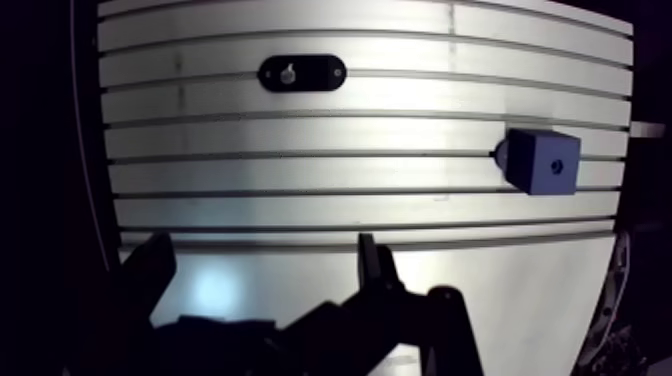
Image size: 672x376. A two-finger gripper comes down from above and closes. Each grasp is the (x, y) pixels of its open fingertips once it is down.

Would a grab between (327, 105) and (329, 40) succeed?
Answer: Yes

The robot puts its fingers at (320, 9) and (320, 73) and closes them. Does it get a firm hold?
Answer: No

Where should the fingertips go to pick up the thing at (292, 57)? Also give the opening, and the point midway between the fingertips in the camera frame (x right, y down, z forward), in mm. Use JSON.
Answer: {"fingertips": [[301, 45], [301, 98]], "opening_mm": 66, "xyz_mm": [-36, -152, 443]}

